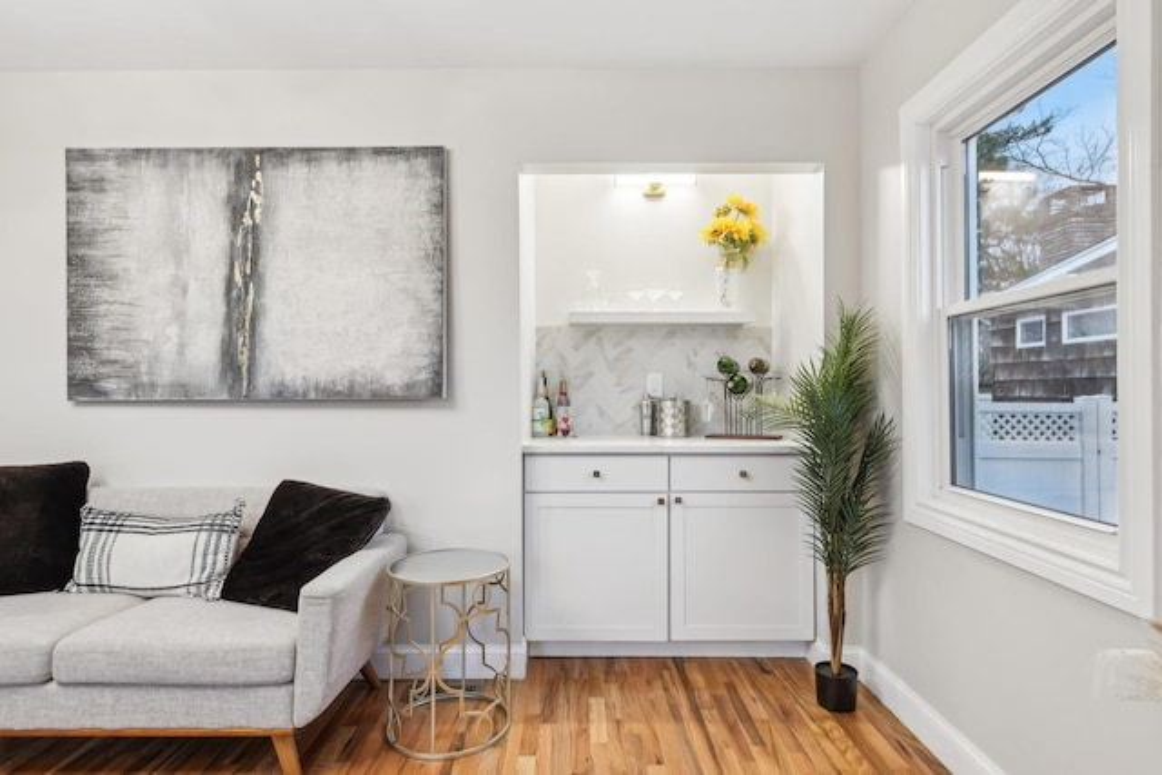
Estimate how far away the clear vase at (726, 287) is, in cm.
344.3
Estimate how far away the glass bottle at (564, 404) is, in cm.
339.9
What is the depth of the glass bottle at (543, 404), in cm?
330.1
